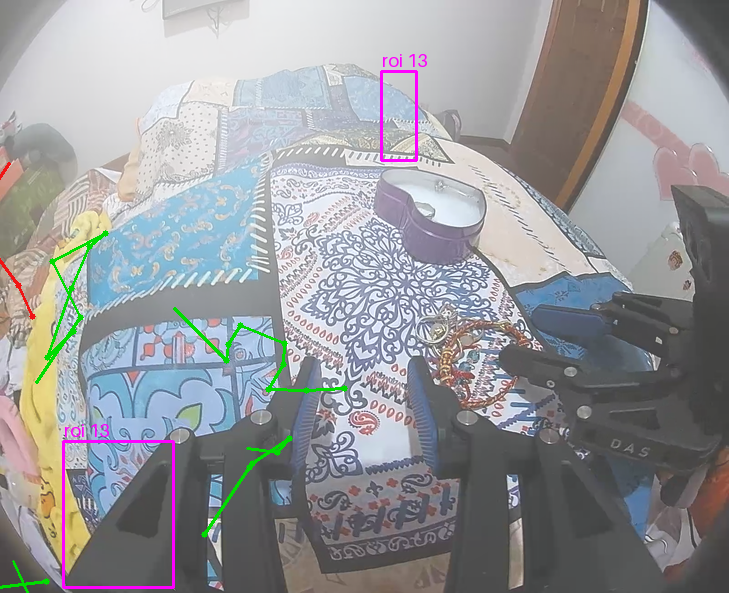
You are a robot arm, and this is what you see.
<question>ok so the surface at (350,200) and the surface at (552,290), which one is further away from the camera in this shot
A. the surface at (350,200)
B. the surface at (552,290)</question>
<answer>A</answer>
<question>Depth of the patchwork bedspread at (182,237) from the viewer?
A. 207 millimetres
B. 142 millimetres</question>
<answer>A</answer>
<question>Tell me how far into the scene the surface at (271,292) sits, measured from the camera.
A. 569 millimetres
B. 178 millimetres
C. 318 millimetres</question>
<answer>B</answer>
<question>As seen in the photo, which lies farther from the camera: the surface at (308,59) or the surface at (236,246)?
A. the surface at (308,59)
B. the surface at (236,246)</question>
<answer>A</answer>
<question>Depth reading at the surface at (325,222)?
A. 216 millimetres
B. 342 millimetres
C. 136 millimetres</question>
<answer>A</answer>
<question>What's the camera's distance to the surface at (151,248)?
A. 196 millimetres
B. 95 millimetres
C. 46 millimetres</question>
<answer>A</answer>
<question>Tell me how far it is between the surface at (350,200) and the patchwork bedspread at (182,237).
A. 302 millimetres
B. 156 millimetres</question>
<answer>B</answer>
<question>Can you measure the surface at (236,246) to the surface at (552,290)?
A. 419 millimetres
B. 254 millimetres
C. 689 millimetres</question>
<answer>B</answer>
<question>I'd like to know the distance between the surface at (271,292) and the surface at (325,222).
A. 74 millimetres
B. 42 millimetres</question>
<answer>A</answer>
